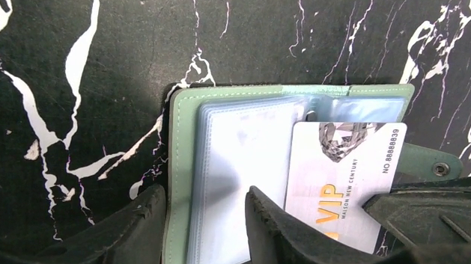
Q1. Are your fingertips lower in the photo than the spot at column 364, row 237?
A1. No.

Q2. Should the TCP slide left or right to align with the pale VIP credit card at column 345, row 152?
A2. Right.

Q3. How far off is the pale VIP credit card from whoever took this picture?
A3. About 7 in.

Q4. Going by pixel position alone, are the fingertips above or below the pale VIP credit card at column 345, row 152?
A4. Below.

